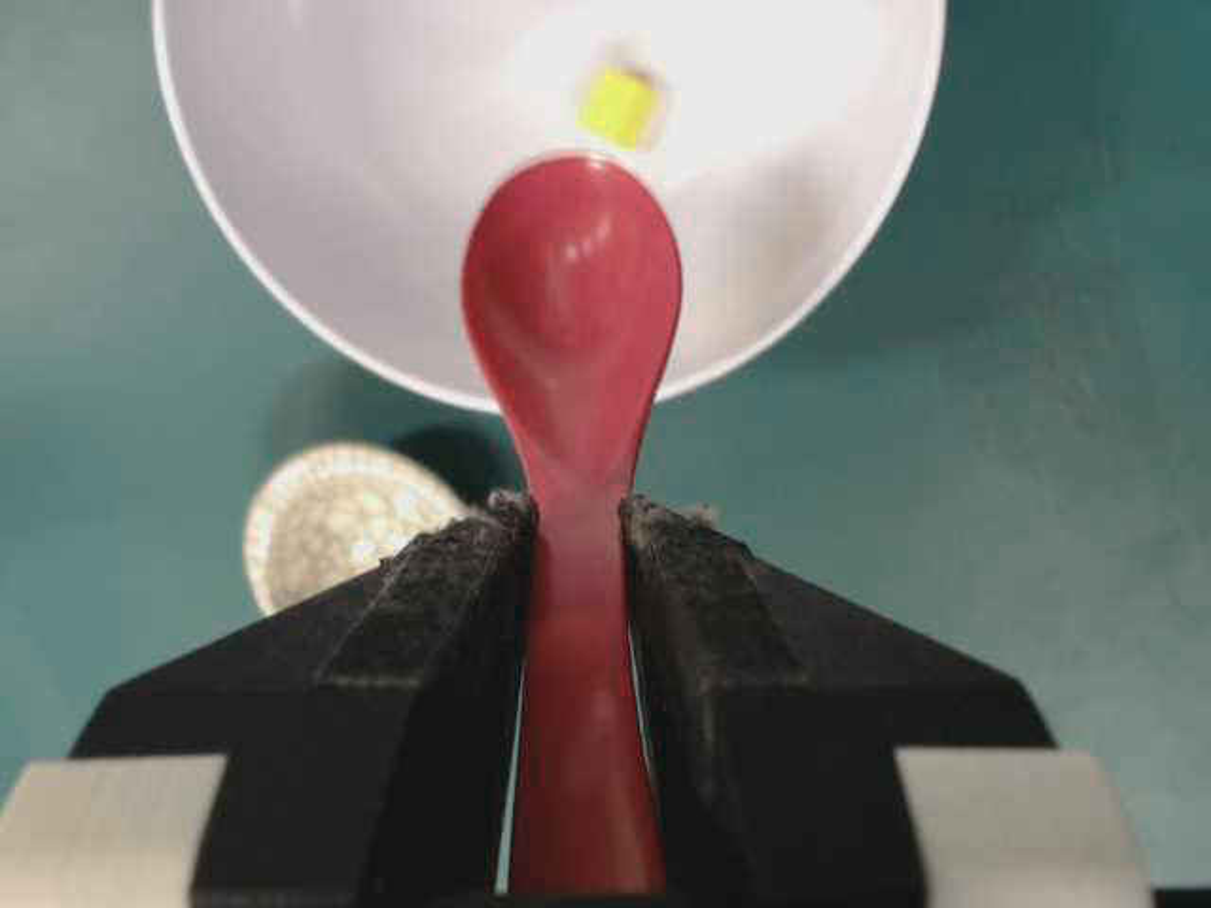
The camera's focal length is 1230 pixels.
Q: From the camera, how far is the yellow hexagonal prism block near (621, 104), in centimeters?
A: ~28 cm
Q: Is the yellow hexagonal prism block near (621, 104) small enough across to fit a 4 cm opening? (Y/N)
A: Y
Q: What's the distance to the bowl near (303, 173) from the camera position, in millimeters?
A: ~271 mm
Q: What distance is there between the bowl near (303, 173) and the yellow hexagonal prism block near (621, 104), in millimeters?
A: ~72 mm
